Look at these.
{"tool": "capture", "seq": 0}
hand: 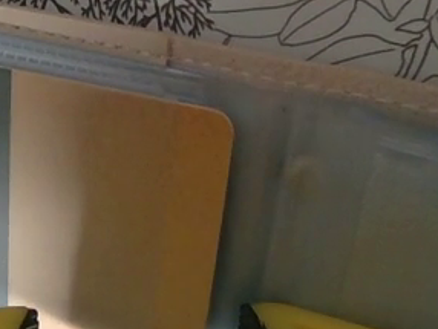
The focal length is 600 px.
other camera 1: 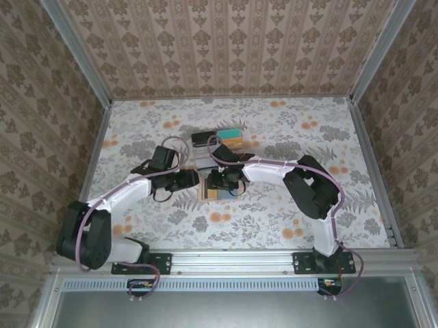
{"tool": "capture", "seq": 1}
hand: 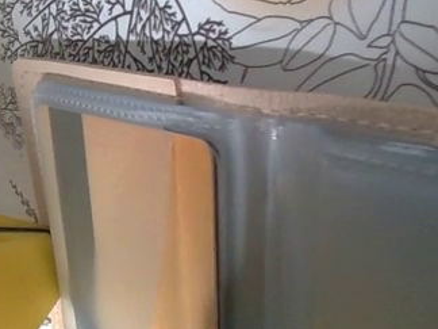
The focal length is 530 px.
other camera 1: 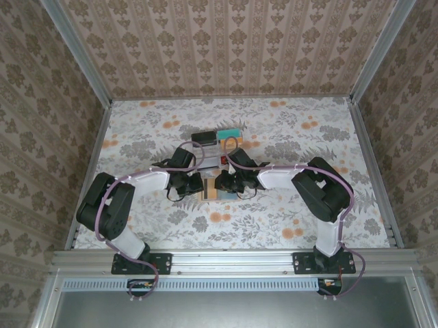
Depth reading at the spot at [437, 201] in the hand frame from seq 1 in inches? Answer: 2.6 inches, roughly.
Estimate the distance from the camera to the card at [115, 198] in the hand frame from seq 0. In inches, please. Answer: Roughly 3.5 inches.
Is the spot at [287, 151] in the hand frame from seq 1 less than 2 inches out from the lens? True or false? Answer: False
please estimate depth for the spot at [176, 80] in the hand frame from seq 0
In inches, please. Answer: It's 3.3 inches away.
